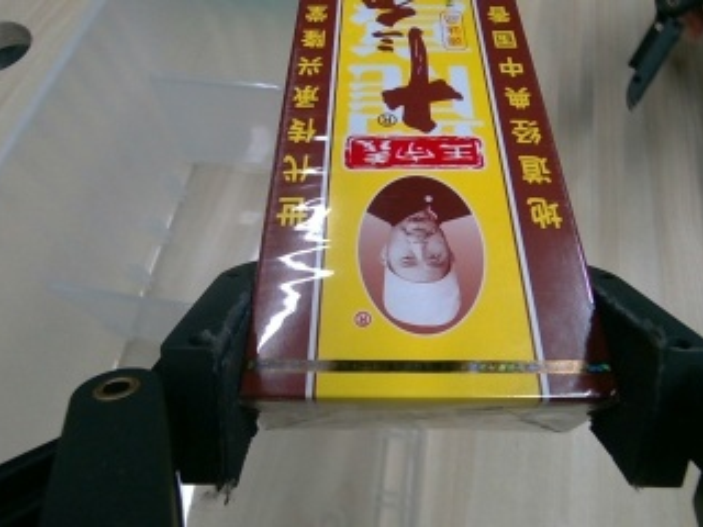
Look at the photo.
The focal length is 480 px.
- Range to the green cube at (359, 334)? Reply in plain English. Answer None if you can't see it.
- None
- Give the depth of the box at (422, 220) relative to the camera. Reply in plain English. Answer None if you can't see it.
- Around 4 inches.
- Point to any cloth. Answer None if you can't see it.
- None
